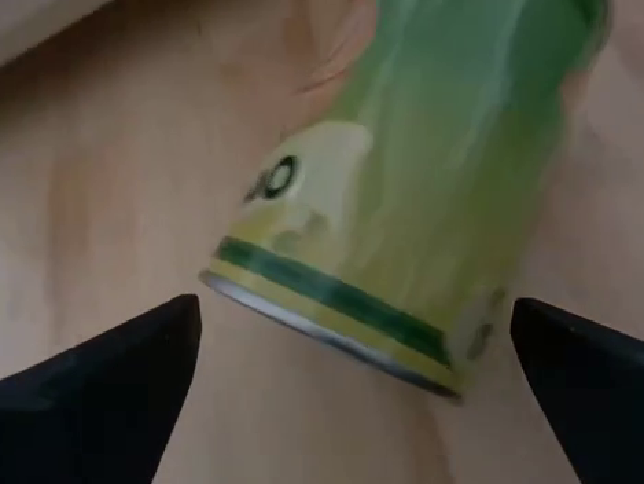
**Question:** Taking depth into account, what's the distance between the spot at pixel 96,17 and the spot at pixel 396,198?
a. 16.9 centimetres b. 11.3 centimetres c. 7.6 centimetres d. 25.0 centimetres
**Answer:** d

**Question:** Distance to the spot at pixel 96,17 exceeds distance to the spot at pixel 129,359 by how much?
a. 9.2 centimetres b. 17.8 centimetres c. 4.8 centimetres
**Answer:** b

**Question:** Camera-to-spot at pixel 396,211 range?
a. 14.9 centimetres b. 8.2 centimetres c. 4.5 centimetres
**Answer:** b

**Question:** How far apart, point to point, are the spot at pixel 441,325 and the spot at pixel 129,359?
a. 2.0 centimetres b. 3.3 centimetres c. 5.5 centimetres
**Answer:** c

**Question:** Tell me the distance from the viewpoint to the spot at pixel 65,19.
a. 18.7 centimetres b. 34.8 centimetres c. 65.1 centimetres
**Answer:** a

